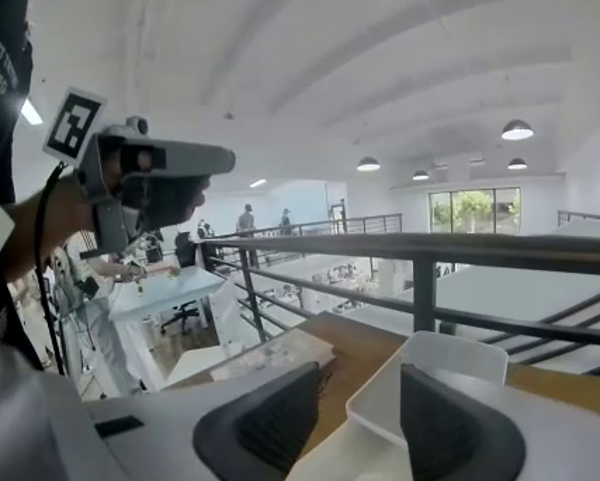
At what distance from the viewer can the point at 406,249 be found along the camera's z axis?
53.8cm

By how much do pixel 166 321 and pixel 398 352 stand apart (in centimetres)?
327.1

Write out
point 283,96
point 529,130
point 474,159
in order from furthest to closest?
point 474,159
point 283,96
point 529,130

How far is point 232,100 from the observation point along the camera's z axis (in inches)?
167.53

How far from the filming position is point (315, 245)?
90.8 centimetres

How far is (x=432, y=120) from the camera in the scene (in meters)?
4.352

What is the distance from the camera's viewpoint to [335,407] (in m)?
0.352

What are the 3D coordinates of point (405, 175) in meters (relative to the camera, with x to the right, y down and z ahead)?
(3.570, -2.385, 6.669)

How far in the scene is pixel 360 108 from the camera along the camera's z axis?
454.4 centimetres

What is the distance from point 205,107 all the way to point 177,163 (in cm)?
525.2

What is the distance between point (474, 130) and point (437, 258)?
6516 mm

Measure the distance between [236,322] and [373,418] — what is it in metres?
1.021

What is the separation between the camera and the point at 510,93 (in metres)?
2.584

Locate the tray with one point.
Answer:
(325, 476)

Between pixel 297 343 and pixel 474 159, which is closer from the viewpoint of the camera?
pixel 297 343

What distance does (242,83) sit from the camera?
3.742m

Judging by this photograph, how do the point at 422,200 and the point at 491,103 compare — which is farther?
the point at 422,200

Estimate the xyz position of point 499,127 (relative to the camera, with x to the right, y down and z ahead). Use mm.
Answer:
(5006, -3255, 3708)
